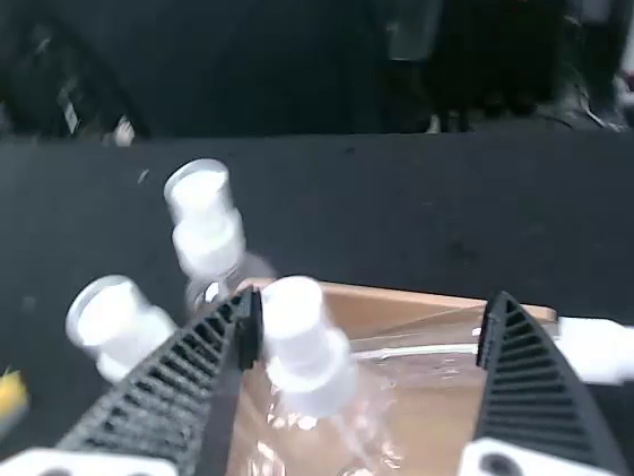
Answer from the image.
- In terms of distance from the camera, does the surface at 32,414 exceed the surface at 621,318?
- Yes
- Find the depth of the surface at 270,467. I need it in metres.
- 0.232 m
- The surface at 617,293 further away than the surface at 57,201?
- No
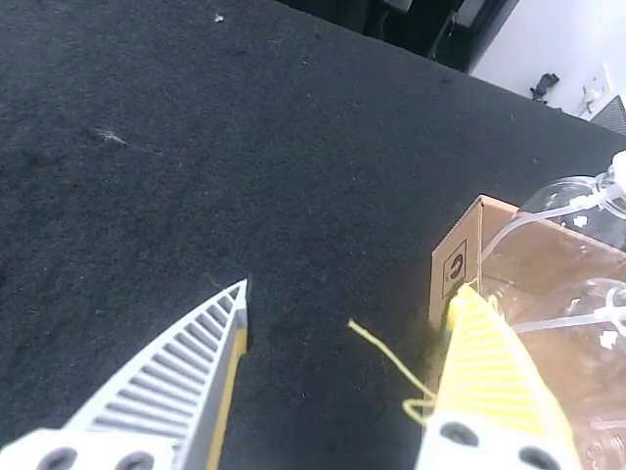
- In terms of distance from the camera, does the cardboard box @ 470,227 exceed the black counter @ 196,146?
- No
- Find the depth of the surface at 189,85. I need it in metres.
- 0.280 m
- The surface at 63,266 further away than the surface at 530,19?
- No
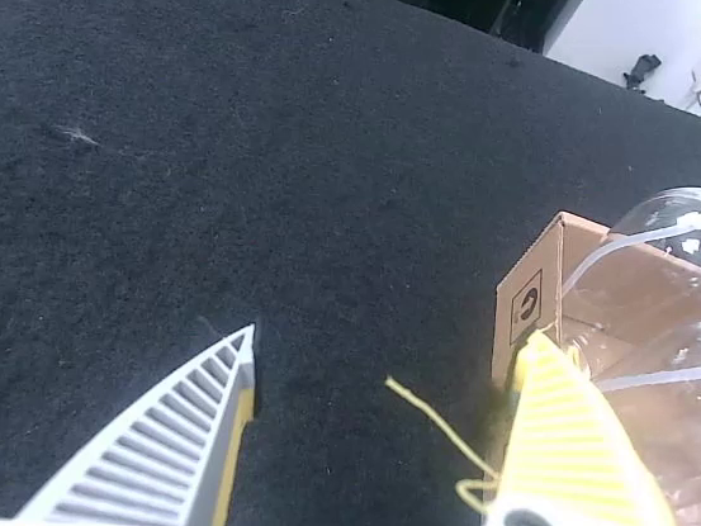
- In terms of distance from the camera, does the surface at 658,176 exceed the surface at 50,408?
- Yes
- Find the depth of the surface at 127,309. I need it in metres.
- 0.200 m
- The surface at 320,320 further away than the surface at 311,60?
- No
